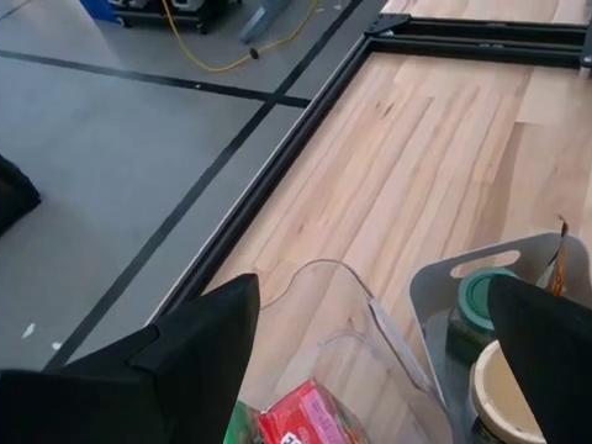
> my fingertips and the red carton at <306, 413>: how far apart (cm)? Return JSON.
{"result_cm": 14.6}
